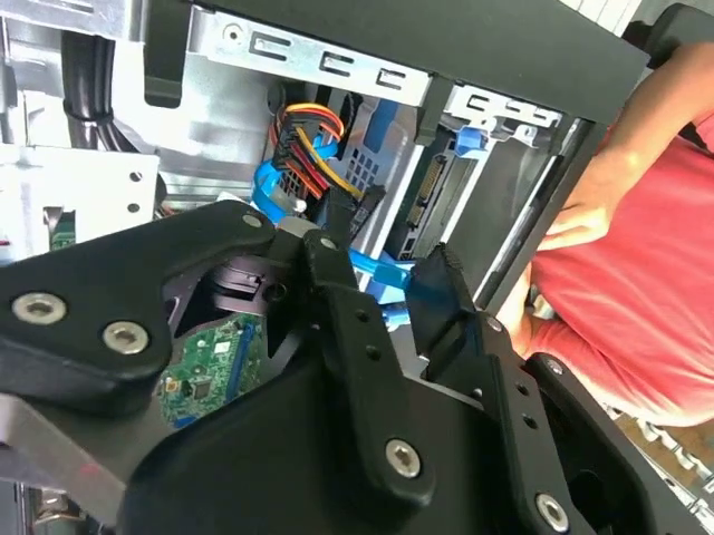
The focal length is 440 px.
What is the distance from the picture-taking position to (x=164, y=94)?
11.2 cm

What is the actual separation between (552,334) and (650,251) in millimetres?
223

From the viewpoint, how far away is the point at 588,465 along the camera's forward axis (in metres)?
0.09

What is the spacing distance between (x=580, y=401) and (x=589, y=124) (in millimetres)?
174

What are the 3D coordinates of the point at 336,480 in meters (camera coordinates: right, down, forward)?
(-0.003, 0.031, 0.064)

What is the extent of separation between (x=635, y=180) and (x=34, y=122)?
0.58 meters

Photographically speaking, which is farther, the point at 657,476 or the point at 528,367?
the point at 528,367

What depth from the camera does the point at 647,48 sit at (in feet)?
2.08

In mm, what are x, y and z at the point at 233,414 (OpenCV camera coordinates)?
(-18, 22, 66)

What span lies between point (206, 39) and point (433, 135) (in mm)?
91

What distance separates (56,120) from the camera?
24.6cm

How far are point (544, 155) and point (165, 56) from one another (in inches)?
7.80

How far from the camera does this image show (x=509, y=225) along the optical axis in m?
0.26

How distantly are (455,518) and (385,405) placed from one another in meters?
0.02

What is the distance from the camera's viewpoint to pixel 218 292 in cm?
10.5

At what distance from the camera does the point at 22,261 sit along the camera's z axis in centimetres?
6.7

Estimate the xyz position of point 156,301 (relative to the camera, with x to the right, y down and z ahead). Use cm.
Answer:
(-3.3, 0.6, 7.2)

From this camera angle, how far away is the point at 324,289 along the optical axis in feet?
0.31

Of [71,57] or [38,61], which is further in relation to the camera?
[38,61]

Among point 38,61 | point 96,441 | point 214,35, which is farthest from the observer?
point 38,61

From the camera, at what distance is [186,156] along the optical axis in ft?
0.99

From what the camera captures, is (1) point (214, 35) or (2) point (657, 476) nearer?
(2) point (657, 476)

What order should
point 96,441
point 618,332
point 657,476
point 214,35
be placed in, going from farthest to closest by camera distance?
point 618,332
point 214,35
point 657,476
point 96,441
